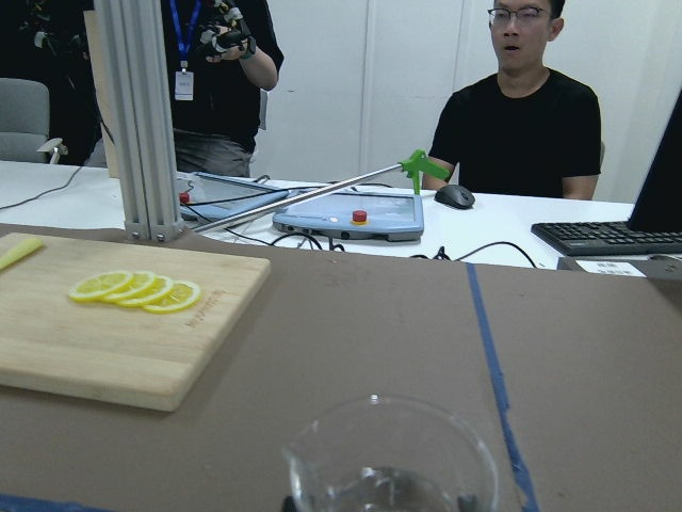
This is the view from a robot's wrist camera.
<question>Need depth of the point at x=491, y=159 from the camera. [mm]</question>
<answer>Approx. 1470 millimeters.</answer>
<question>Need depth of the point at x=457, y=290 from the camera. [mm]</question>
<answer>Approx. 546 millimeters.</answer>
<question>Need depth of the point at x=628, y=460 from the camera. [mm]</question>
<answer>Approx. 330 millimeters.</answer>
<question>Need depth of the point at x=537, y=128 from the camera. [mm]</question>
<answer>Approx. 1396 millimeters.</answer>
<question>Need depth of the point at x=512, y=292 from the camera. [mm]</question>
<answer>Approx. 546 millimeters.</answer>
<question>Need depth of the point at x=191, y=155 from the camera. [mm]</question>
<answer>Approx. 1540 millimeters.</answer>
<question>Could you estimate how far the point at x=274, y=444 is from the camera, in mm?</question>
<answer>Approx. 332 millimeters.</answer>
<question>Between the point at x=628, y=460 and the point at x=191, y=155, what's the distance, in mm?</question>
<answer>Approx. 1451 millimeters.</answer>
